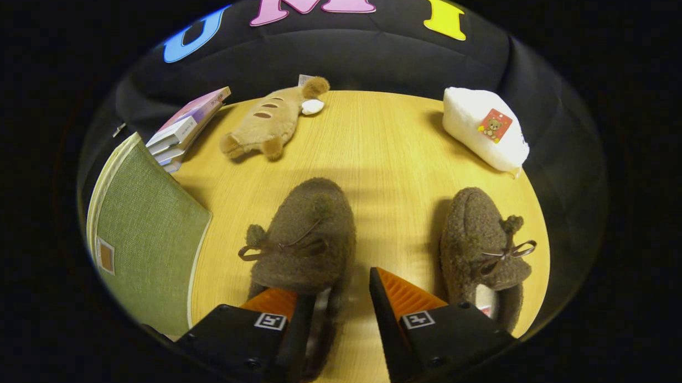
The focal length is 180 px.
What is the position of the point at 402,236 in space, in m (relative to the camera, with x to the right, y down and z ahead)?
(0.067, 0.057, 0.187)

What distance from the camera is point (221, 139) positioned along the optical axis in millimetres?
236

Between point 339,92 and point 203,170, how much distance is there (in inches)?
16.35

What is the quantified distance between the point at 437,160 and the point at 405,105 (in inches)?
9.03

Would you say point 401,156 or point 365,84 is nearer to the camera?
point 401,156

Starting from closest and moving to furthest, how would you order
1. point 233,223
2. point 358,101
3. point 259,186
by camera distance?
point 233,223 → point 259,186 → point 358,101

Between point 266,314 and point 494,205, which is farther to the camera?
point 494,205

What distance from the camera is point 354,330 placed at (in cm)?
12.7

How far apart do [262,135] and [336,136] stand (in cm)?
12.4

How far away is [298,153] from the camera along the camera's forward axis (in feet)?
0.92

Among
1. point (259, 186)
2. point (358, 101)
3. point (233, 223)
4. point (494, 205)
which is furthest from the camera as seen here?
point (358, 101)

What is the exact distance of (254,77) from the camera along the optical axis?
42.0 centimetres

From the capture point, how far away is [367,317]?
0.14m

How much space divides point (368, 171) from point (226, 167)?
24.3 cm

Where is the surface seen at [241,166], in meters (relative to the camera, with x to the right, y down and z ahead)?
(-0.167, -0.049, 0.271)

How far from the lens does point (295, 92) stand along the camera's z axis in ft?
1.01

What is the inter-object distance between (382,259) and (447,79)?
66.6 cm

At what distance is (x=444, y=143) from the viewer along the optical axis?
0.939 ft

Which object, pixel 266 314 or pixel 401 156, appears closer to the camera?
pixel 266 314

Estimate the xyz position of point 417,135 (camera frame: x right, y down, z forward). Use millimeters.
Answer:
(141, -122, 301)

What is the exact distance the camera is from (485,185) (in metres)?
0.22

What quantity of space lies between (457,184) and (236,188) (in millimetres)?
329

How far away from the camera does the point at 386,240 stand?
18.6cm
